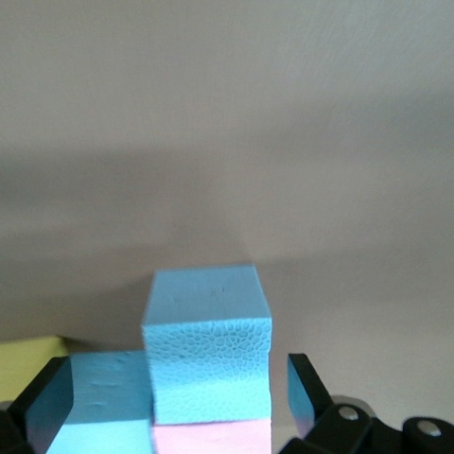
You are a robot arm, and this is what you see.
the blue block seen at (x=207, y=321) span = 3.3 in
